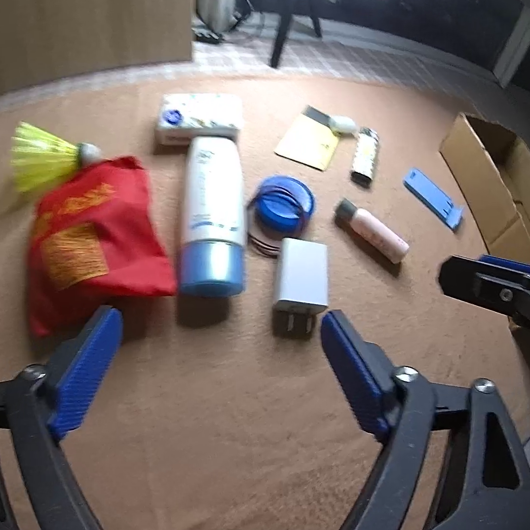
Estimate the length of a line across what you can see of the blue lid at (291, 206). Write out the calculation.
Physical size ≈ 5.0 cm
Opposite edges: (260, 193), (311, 215)
Size in pixels = √((311 - 260)² + (215 - 193)²) = 56 px
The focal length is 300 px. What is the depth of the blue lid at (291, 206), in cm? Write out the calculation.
Depth = focal length × physical size / size in pixels = 300 × 5.0 / 56 = 26.8 cm
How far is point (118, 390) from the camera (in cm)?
19.3
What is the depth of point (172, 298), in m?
0.234
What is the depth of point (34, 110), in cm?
35.5
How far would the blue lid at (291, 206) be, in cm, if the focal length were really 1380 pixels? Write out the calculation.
Depth = focal length × physical size / size in pixels = 1380 × 5.0 / 56 = 123.2 cm
